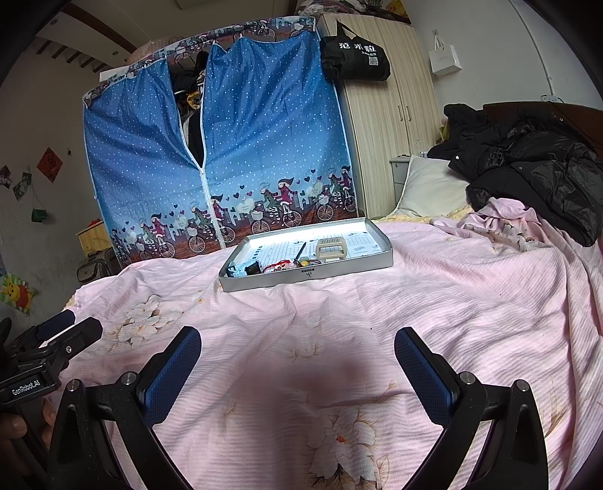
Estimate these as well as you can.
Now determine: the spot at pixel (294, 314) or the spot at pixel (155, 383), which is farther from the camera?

The spot at pixel (294, 314).

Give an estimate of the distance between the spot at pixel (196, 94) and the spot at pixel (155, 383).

138.2 cm.

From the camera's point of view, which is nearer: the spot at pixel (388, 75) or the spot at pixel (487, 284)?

The spot at pixel (487, 284).

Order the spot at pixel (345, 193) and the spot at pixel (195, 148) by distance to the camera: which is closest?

The spot at pixel (195, 148).

